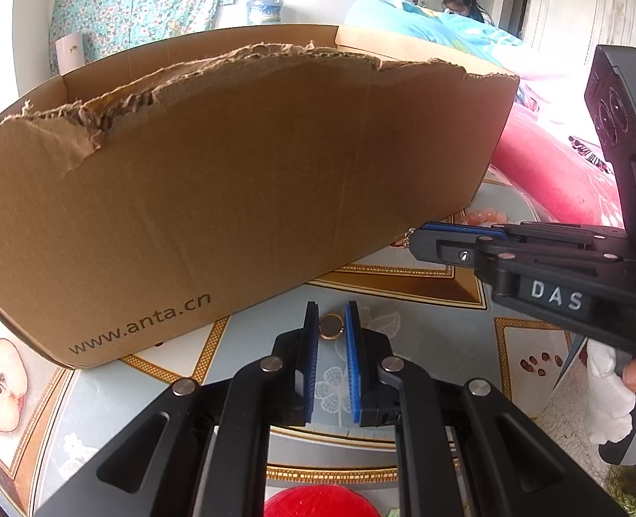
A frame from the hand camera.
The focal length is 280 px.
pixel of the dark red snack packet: not in the image
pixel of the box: (238, 179)
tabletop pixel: (422, 331)
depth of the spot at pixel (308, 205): 10.7 centimetres
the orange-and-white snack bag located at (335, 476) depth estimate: not found
